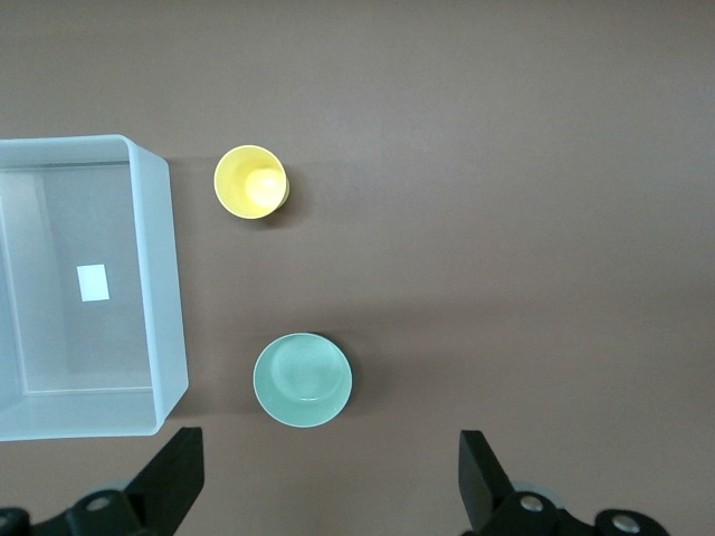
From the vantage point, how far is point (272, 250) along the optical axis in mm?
550

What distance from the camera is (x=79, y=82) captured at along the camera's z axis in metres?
0.517

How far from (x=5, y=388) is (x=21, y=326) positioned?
0.078 meters

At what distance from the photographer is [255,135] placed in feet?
1.730

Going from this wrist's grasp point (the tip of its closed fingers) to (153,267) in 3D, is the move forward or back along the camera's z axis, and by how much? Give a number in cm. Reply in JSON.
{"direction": "forward", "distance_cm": 31.5}

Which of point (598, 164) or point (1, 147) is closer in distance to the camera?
point (1, 147)

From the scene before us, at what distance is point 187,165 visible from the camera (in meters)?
0.532

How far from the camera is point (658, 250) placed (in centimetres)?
54.6

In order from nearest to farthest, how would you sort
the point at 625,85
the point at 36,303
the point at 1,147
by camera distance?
the point at 1,147
the point at 625,85
the point at 36,303

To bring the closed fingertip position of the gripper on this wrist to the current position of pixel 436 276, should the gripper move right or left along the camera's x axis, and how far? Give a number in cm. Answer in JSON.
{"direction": "right", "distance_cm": 10.6}

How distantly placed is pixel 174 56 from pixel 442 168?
35.0 cm

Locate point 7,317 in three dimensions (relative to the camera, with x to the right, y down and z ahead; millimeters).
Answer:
(-457, 58, 555)

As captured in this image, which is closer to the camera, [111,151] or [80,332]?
[111,151]

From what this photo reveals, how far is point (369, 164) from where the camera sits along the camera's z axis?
0.533 metres

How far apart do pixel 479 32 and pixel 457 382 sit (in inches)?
17.09

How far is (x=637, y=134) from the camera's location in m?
0.525

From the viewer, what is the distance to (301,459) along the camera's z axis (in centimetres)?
58.9

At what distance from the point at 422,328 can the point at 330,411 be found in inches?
6.21

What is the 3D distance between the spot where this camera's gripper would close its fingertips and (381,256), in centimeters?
39.6

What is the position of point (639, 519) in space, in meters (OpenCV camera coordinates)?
(0.061, 0.054, 0.094)

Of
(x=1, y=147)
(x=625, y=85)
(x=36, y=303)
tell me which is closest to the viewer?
(x=1, y=147)

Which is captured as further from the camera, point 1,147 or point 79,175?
point 79,175

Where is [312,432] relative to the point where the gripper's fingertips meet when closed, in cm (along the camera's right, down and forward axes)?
(-5.6, 15.4, 42.0)

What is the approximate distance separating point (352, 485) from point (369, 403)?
121 millimetres

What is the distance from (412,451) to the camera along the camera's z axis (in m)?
0.586

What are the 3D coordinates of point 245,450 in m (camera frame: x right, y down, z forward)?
(-0.158, 0.243, 0.588)

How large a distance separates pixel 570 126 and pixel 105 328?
0.640 m
